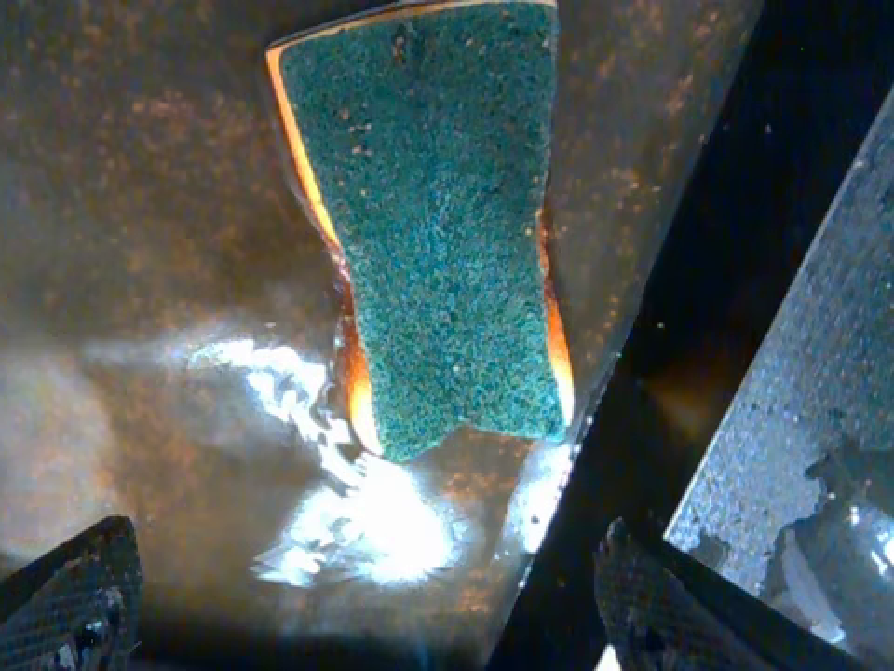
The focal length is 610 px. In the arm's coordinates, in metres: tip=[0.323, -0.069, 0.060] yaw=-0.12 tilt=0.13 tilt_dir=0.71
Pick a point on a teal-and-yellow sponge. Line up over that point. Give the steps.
Teal-and-yellow sponge: at (440, 224)
Going straight down, the gripper lands at: (347, 421)
Offset right in the image ≈ 0.018 m
Offset up in the image ≈ 0.044 m
Image right, in the arm's axes = (cos(yaw), sin(yaw)) = (cos(-0.12), sin(-0.12)) = (0.993, -0.120)
Image up, in the arm's axes = (-sin(yaw), cos(yaw)) = (0.120, 0.993)
Move = offset right × image right + offset up × image up = 0.018 × (0.993, -0.120) + 0.044 × (0.120, 0.993) = (0.023, 0.042) m
New position = tip + move = (0.323, -0.069) + (0.023, 0.042) = (0.346, -0.027) m
Distance to move = √(0.023² + 0.042²) = 0.048 m
Already lined up (within 0.02 m)? 0.048 ≥ 0.02, so no
